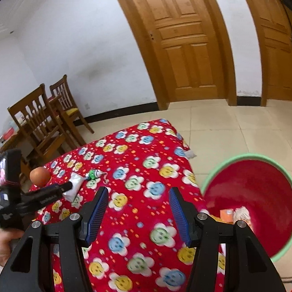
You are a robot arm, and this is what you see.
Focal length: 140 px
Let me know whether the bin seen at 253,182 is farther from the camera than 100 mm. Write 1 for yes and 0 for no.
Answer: 1
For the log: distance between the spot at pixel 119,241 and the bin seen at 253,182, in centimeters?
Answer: 33
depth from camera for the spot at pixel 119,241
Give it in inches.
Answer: 7
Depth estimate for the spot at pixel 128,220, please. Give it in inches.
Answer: 8
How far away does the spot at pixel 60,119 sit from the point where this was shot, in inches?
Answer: 50
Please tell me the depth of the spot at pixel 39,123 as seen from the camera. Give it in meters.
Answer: 0.91
